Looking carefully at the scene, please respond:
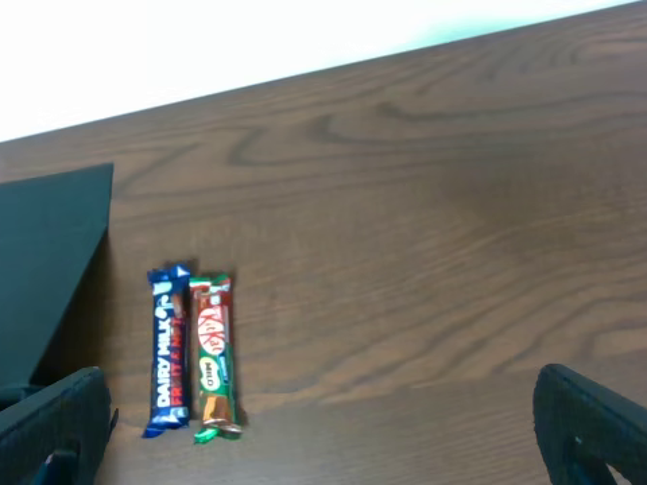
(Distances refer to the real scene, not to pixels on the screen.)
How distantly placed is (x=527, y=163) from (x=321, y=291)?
23.2 cm

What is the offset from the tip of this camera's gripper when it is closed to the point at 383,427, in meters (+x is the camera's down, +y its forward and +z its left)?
(0.114, 0.257, -0.050)

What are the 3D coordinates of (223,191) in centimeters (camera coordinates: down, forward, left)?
(-5.2, 45.2, 10.4)

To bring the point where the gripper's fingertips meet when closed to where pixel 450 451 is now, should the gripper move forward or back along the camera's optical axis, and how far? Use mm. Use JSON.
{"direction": "forward", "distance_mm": 244}

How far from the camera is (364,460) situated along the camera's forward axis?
1.131ft

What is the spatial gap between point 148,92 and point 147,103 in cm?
1.6

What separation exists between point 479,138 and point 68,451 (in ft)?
1.423

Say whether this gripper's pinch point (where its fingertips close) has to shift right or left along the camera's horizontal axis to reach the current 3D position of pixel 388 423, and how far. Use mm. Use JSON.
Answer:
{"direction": "right", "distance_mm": 54}

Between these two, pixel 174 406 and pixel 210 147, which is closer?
pixel 174 406

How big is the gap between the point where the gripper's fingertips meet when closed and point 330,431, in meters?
0.287

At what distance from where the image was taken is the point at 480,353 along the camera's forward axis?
36.3 centimetres

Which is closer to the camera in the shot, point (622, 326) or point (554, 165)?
point (622, 326)

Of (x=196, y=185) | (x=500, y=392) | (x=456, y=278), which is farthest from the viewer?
(x=196, y=185)

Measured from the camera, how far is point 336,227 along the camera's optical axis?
42.1 cm

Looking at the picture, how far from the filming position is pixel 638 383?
341 mm

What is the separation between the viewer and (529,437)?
0.337 meters

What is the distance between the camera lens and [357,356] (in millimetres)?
374

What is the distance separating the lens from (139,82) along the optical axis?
1.587 feet

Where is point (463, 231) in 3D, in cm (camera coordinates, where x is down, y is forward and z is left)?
(-1.1, 40.4, -12.8)

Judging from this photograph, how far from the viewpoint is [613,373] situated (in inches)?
13.59

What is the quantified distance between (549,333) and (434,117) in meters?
0.234

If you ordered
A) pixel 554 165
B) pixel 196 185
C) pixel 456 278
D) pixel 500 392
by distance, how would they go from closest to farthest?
pixel 500 392, pixel 456 278, pixel 554 165, pixel 196 185

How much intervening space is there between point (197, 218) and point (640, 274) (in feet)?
1.332

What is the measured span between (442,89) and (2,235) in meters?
0.498

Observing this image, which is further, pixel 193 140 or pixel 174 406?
pixel 193 140

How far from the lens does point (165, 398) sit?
0.362 meters

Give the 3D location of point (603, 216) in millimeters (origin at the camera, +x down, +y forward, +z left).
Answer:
(-24, 393, -250)
